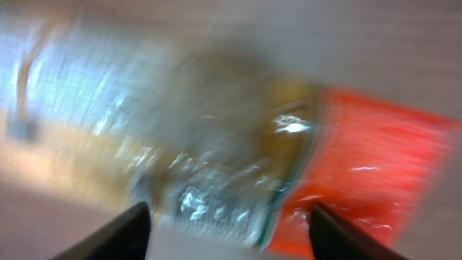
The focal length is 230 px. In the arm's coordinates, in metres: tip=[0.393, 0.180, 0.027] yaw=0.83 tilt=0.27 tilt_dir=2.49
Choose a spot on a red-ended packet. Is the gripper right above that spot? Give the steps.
Red-ended packet: at (371, 172)
Where the gripper would land: (230, 185)
Error right in the image ~ 0.074 m
Error up in the image ~ 0.008 m
Image right, in the arm's axes = (cos(yaw), sin(yaw)) = (cos(0.83), sin(0.83)) = (0.675, 0.738)
Image up, in the arm's axes = (-sin(yaw), cos(yaw)) = (-0.738, 0.675)
Move = error right * image right + error up * image up = 0.074 * (0.675, 0.738) + 0.008 * (-0.738, 0.675) = (0.044, 0.060) m
Goal = tip + move = (0.393, 0.180) + (0.044, 0.060) = (0.437, 0.240) m
Length of the move = sqrt(0.044**2 + 0.060**2) = 0.074 m
Lined up (within 0.02 m)? 0.074 >= 0.02, so no
